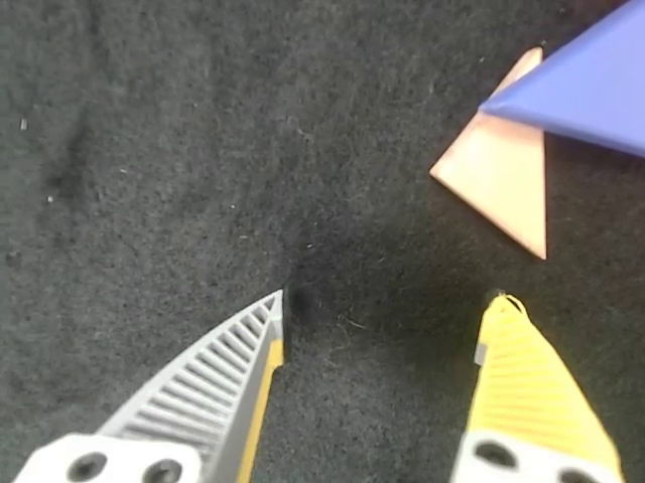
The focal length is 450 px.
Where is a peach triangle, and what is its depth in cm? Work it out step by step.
Position in the image: (499, 176)
Opposite edges: (486, 215), (542, 143)
Span in pixels = sqrt((542 - 486)^2 + (215 - 143)^2) = 91 px
Actual span: about 2.1 cm
Distance = focal length * actual span / span in pixels = 450 * 2.1 / 91 = 10.4 cm
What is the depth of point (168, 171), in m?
0.120
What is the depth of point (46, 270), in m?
0.129
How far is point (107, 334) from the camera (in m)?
0.135
